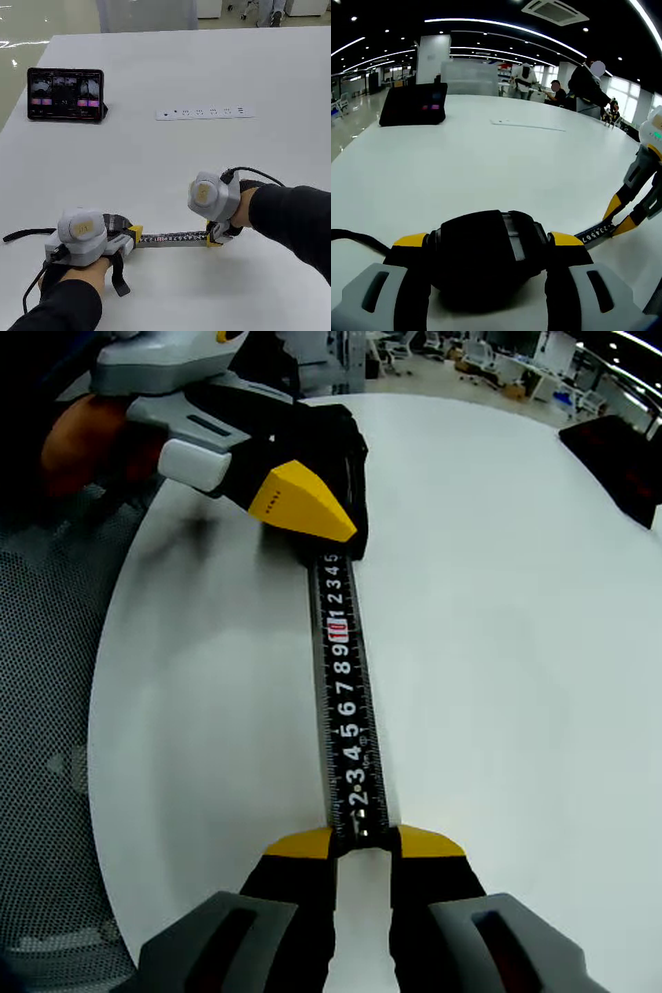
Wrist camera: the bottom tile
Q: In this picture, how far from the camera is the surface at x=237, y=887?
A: 113 millimeters
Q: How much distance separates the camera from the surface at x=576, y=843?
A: 98 millimeters
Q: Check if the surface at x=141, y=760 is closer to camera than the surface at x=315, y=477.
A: nope
